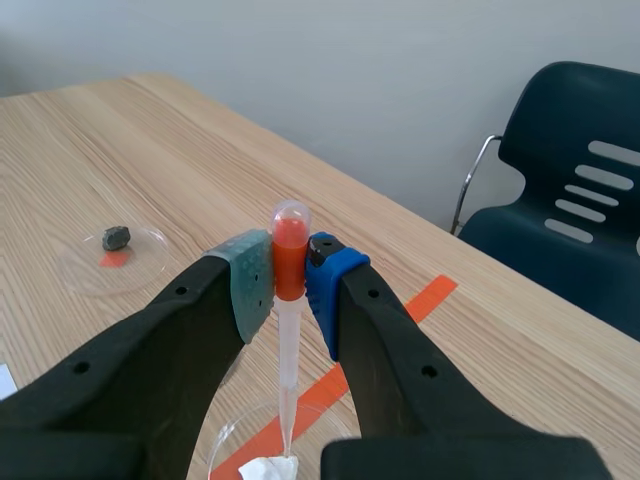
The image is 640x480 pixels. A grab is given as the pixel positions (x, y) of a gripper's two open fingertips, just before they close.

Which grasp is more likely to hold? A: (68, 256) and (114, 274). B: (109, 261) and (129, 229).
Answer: B

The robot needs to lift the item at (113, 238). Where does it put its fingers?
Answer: [[98, 234], [141, 251]]

